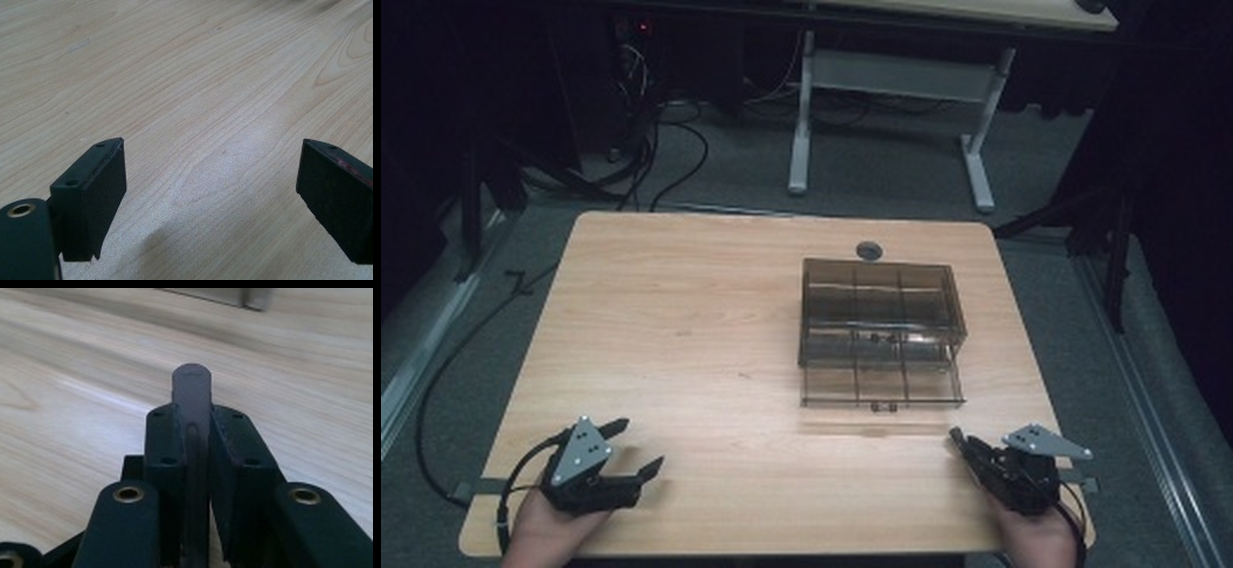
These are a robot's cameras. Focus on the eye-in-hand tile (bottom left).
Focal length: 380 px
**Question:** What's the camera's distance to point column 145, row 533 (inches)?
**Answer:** 2.4 in

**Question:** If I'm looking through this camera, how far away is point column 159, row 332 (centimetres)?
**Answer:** 16.3 cm

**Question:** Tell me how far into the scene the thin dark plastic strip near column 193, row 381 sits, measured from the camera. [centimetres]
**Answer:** 10.0 cm

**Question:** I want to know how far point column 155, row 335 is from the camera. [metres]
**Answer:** 0.162 m

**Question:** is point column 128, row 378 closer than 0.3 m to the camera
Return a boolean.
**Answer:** True

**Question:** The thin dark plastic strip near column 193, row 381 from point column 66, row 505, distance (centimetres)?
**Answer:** 6.0 cm

